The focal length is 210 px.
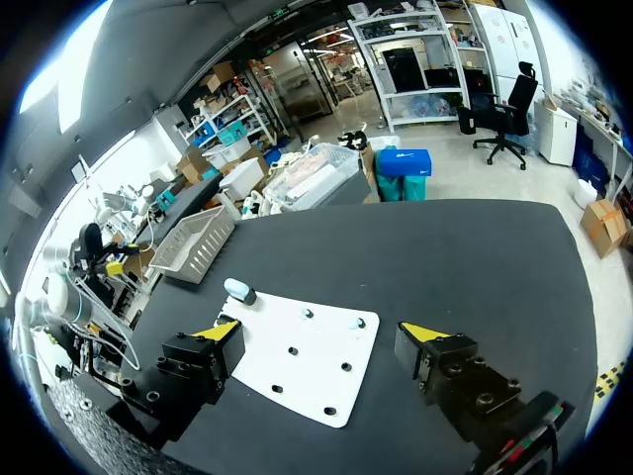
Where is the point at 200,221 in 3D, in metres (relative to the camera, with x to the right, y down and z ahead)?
(-0.440, -0.100, 0.668)

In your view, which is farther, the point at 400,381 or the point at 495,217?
the point at 495,217

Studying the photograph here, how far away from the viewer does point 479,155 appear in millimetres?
1525

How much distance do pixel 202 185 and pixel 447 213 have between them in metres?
1.677

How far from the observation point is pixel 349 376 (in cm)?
21.6

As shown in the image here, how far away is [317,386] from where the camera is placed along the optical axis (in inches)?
8.64

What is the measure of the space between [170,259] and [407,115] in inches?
124.31

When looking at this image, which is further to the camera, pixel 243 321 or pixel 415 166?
pixel 415 166

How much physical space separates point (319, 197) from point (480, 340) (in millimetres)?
661

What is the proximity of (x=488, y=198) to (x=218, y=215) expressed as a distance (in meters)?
1.740

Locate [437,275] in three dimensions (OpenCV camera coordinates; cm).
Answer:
(16.8, 3.9, 26.5)

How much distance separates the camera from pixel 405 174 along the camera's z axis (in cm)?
115.9

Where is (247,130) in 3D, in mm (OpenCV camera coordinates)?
(-1329, -2159, 3196)

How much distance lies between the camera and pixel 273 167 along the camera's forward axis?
131.1cm

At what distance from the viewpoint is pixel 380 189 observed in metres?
1.335

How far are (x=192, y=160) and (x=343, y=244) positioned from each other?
11.906ft

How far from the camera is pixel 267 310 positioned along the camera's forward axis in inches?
13.17

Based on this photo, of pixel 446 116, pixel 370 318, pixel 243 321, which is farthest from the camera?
pixel 446 116

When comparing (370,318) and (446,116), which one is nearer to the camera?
(370,318)

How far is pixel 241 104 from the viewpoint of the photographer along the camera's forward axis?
9.687 feet

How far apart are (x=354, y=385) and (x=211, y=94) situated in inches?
185.57

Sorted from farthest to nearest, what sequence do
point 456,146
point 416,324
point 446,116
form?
point 446,116
point 456,146
point 416,324

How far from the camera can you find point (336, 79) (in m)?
4.481
